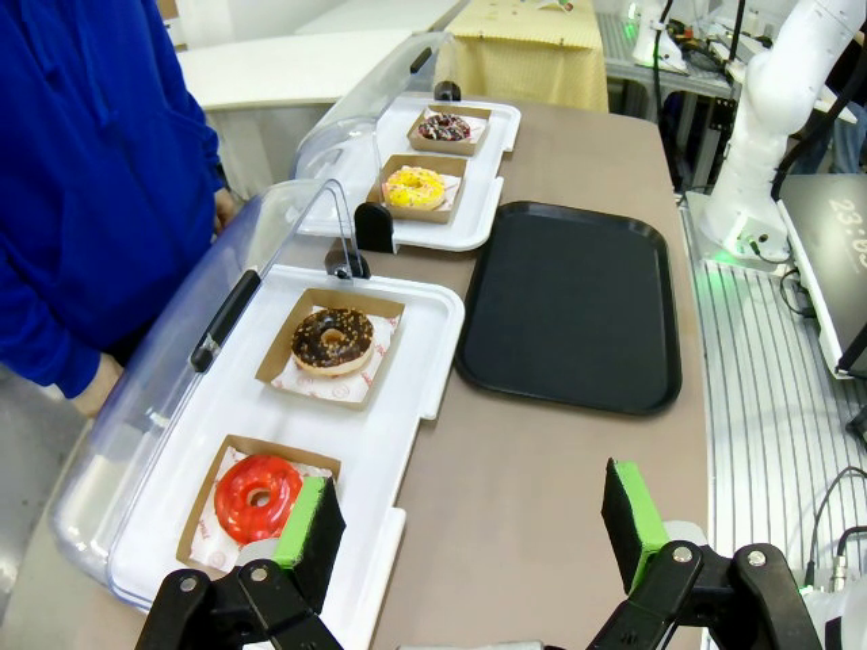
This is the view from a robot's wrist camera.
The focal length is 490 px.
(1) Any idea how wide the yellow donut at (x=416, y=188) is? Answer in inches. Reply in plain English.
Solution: The yellow donut at (x=416, y=188): about 3.5 inches.
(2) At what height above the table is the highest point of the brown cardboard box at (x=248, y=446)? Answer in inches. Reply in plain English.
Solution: Its top is 1.3 inches up.
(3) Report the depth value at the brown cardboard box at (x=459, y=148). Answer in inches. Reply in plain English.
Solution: I'd estimate 32.3 inches.
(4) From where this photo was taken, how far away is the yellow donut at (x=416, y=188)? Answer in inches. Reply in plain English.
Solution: I'd estimate 28.3 inches.
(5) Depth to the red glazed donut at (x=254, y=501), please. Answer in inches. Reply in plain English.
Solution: Maybe 16.6 inches.
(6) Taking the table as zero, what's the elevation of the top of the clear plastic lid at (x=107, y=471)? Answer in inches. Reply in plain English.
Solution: It reaches 8.1 inches.
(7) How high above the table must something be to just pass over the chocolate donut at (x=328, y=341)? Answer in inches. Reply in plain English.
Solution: It reaches 1.3 inches.
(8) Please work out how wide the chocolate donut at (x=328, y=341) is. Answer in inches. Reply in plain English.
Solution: Around 3.5 inches, I'd say.
